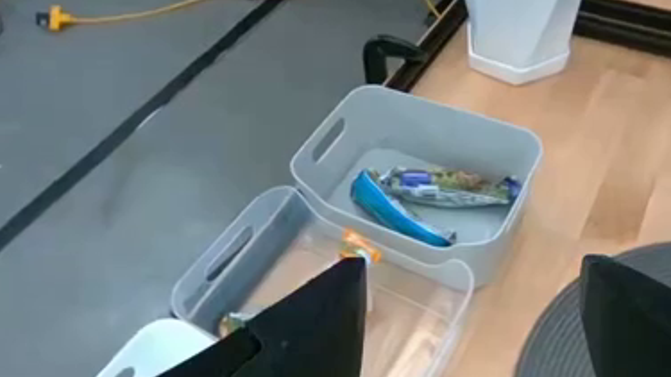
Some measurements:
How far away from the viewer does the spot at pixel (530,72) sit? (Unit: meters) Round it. Its depth is about 0.65 m.
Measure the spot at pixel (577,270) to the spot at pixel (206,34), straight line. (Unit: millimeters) About 2204 mm.
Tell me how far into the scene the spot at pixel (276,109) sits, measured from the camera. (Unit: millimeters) Somewhere near 2068 mm.
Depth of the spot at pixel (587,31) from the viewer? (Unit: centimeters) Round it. The depth is 71 cm.
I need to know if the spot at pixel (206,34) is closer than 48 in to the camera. No.
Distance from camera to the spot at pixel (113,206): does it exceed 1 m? Yes.
